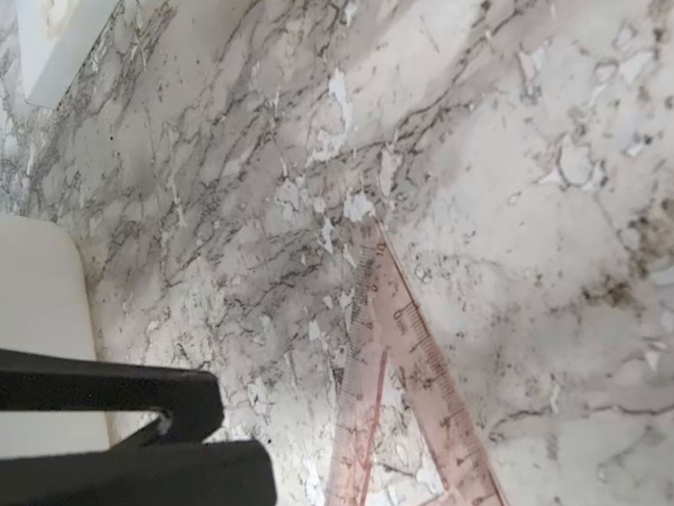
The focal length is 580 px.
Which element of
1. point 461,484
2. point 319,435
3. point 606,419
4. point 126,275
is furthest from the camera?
point 126,275

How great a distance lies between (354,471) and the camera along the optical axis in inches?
6.57

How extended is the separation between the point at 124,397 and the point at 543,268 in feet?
0.314

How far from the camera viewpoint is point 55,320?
302mm

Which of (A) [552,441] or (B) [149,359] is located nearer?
(A) [552,441]

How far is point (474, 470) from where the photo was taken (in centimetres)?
13.4

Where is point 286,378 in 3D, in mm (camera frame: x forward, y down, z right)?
(194, 40, -16)

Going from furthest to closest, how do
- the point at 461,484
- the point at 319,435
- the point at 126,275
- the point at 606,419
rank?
the point at 126,275
the point at 319,435
the point at 461,484
the point at 606,419

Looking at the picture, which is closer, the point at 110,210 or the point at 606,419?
the point at 606,419

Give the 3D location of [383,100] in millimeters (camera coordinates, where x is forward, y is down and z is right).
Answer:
(168, -39, 14)

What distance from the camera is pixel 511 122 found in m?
0.135

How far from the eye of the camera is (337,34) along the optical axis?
18.5 cm

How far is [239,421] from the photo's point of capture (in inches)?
8.43

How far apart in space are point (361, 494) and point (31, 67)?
1.025 feet

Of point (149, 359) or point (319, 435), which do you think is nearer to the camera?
point (319, 435)

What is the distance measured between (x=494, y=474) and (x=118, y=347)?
8.76 inches

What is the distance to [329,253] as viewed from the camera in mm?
182

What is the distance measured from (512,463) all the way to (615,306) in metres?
0.042

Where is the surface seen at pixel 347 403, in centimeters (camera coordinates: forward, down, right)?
(17.0, 4.3, 0.4)

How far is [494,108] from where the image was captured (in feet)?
0.455

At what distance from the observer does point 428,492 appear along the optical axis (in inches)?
5.72

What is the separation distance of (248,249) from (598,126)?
0.132 m
